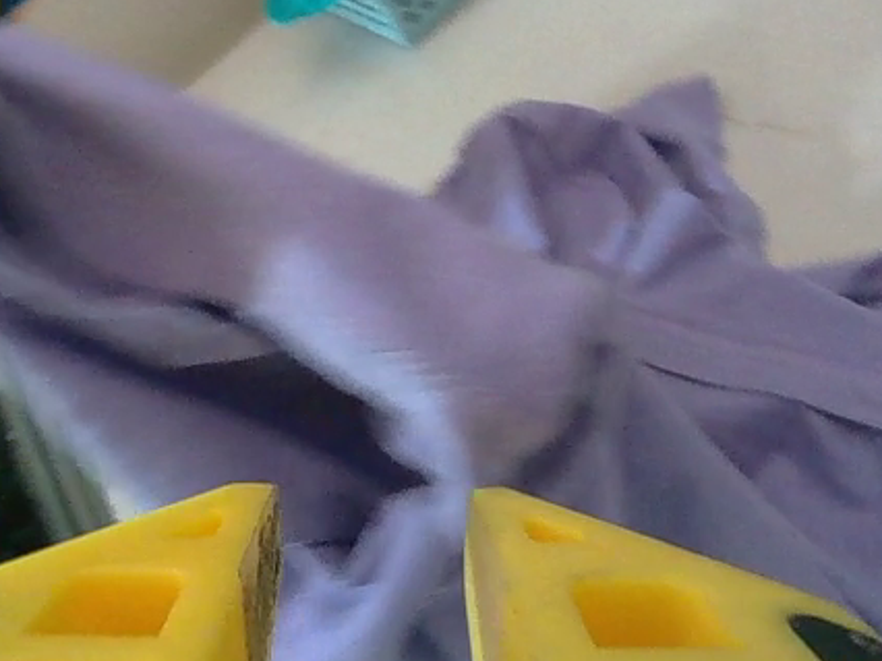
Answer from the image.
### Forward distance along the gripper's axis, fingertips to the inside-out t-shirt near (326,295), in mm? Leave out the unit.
24

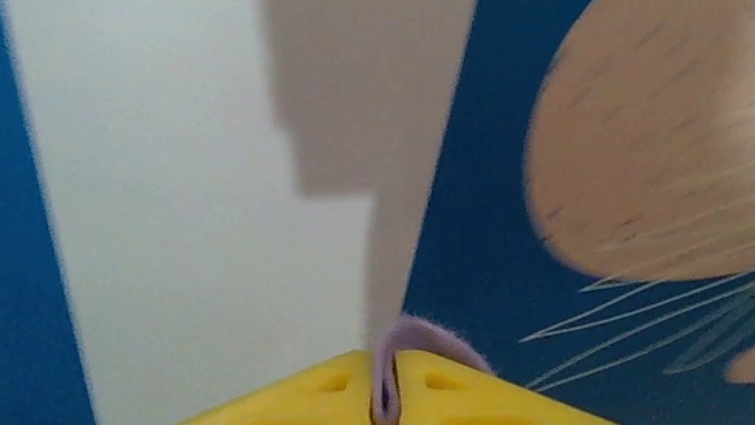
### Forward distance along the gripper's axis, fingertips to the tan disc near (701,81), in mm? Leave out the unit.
112

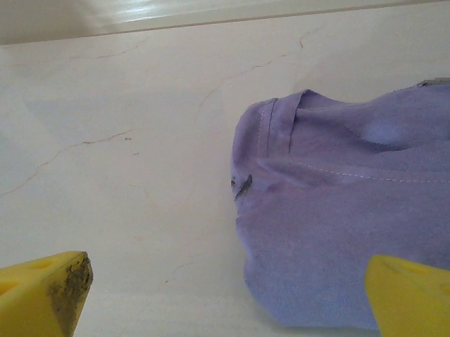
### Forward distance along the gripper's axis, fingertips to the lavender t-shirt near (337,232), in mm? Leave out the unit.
29

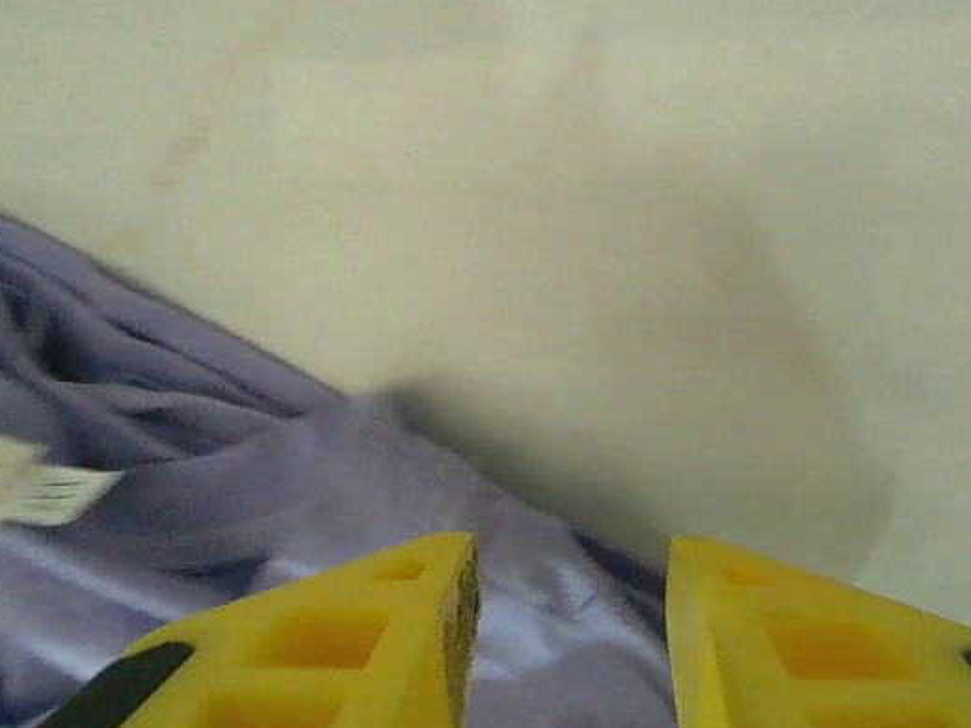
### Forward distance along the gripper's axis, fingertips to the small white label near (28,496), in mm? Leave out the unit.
34

